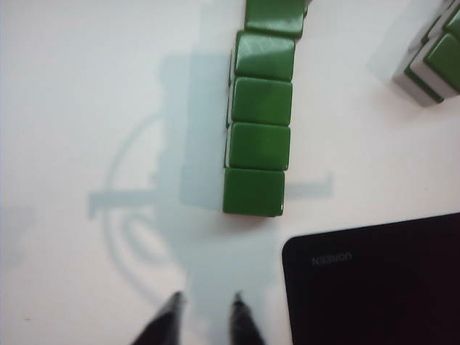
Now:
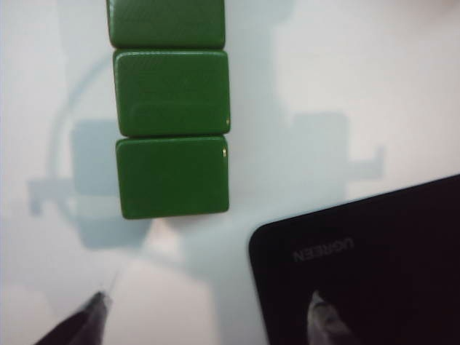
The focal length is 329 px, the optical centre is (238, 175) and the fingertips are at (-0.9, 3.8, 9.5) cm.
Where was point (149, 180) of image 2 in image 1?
[241, 192]
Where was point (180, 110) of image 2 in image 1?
[263, 155]
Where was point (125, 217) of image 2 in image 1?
[224, 212]
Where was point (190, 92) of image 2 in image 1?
[269, 146]
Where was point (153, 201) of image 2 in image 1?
[241, 204]
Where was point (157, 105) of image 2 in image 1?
[252, 151]
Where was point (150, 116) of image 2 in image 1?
[247, 157]
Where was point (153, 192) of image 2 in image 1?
[242, 199]
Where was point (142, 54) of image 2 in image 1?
[247, 124]
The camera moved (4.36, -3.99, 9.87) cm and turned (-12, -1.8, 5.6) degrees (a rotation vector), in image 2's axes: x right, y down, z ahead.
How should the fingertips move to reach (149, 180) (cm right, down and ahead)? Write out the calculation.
In image 1: (241, 192)
Lens distortion: small
Without the rotation = (241, 192) rotated by (12, 1.8, -5.6) degrees = (250, 122)
Parallax in x = 250 - 149 = 101 px
Pixels from centre = 250 - 238 = 12 px
Depth = (focal length * move right - pixels from centre * move ahead) / parallax = (329 * 4.36 - 12 * 9.87) / 101 = (1434.44 - 118.44) / 101 = 1316 / 101 = 13.0 cm
Right of the camera = (x - centre x) * depth / focal length = (149 - 238) * 13.0 / 329 = -3.5 cm
Down from the camera = (y - centre y) * depth / focal length = (180 - 175) * 13.0 / 329 = 0.2 cm
From the fingertips = (right, down, depth) - fingertips = (-3.5, 0.2, 13.0) - (-0.9, 3.8, 9.5) = (-2.6, -3.6, 3.5) cm
Between the fingers? no
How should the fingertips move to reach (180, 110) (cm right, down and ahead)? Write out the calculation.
In image 1: (263, 155)
Lens distortion: small
Without the rotation = (263, 155) rotated by (12, 1.8, -5.6) degrees = (269, 81)
Parallax in x = 269 - 180 = 89 px
Pixels from centre = 269 - 238 = 31 px
Depth = (focal length * move right - pixels from centre * move ahead) / parallax = (329 * 4.36 - 31 * 9.87) / 89 = (1434.44 - 305.97) / 89 = 1128.47 / 89 = 12.7 cm
Right of the camera = (x - centre x) * depth / focal length = (180 - 238) * 12.7 / 329 = -2.2 cm
Down from the camera = (y - centre y) * depth / focal length = (110 - 175) * 12.7 / 329 = -2.5 cm
From the fingertips = (right, down, depth) - fingertips = (-2.2, -2.5, 12.7) - (-0.9, 3.8, 9.5) = (-1.3, -6.3, 3.2) cm
Between the fingers? no
